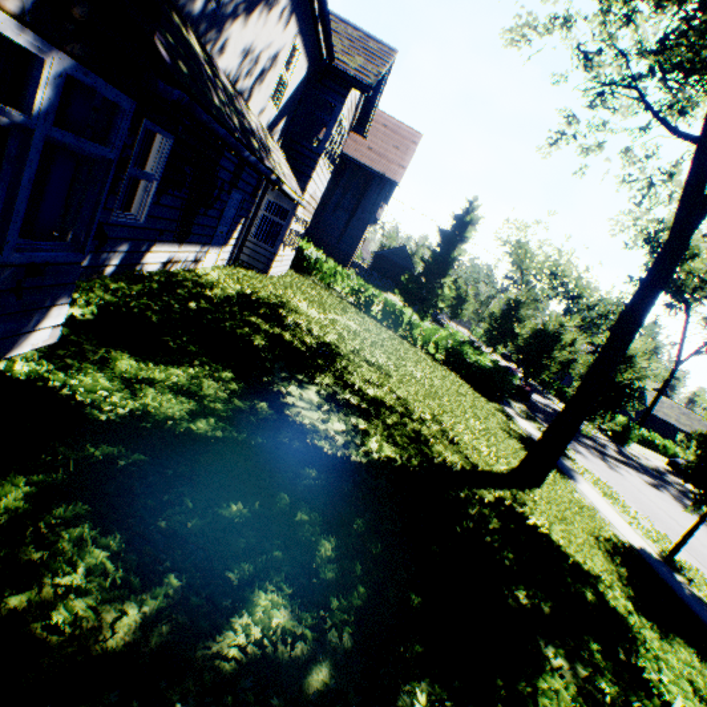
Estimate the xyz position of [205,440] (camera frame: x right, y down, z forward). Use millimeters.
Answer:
(-1553, 918, 4367)

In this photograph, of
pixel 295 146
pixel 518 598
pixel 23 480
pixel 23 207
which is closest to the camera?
pixel 23 480

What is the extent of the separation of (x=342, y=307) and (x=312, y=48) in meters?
9.78

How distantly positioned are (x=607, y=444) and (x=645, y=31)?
26.1 metres

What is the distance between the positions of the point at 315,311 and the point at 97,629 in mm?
13469

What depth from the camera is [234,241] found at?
44.3ft

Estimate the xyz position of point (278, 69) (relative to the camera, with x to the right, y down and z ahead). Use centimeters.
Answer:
(-180, -670, 1045)

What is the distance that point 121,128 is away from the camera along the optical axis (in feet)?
13.2

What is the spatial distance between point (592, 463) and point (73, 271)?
2457 cm

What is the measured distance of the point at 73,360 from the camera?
446 cm

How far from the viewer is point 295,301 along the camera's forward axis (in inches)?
582

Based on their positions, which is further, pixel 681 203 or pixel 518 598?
pixel 681 203

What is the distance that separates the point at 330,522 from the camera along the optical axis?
425 centimetres

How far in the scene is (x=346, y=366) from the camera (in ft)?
34.8

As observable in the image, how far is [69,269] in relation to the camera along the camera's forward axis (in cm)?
422

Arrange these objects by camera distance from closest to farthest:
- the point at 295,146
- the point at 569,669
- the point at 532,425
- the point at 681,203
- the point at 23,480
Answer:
the point at 23,480, the point at 569,669, the point at 681,203, the point at 295,146, the point at 532,425

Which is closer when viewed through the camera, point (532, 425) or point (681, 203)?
point (681, 203)

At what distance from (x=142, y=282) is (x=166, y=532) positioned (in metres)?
5.87

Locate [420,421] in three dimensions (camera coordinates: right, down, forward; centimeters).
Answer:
(158, 165, 1004)

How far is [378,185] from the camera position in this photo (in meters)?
26.7

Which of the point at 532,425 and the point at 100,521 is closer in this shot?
the point at 100,521

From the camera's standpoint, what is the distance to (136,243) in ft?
25.2

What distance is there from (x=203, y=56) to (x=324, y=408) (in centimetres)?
565
